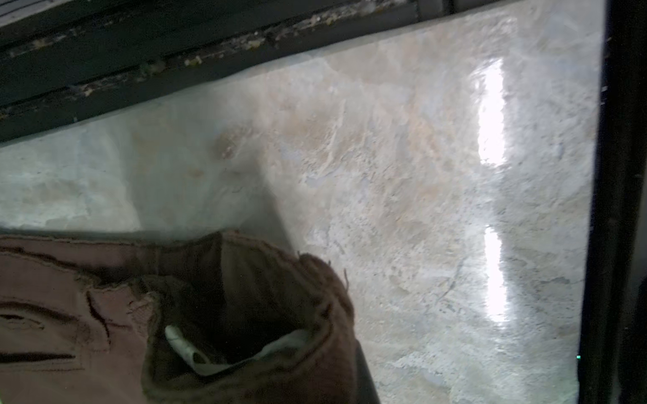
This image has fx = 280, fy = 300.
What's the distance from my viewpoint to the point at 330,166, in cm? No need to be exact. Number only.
15
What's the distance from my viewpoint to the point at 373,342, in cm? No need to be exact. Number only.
20
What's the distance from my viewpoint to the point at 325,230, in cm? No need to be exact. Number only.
17
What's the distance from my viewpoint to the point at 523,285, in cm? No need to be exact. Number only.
17
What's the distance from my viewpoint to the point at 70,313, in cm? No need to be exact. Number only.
21
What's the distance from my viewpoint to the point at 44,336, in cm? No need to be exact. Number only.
22
